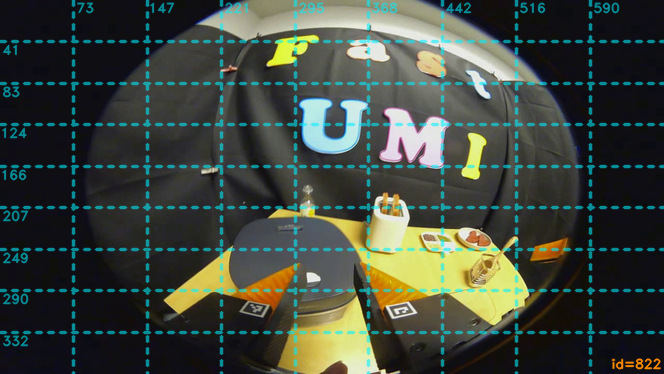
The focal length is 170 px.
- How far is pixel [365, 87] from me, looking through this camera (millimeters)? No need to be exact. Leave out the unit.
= 681
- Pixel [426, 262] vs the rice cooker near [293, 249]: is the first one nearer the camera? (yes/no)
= No.
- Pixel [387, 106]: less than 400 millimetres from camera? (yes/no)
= No.
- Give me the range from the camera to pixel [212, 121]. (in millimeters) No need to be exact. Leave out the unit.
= 678
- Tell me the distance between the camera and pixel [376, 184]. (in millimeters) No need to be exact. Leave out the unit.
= 827
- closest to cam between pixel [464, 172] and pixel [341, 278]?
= pixel [341, 278]
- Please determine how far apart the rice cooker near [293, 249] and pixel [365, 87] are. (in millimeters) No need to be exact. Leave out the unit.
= 845
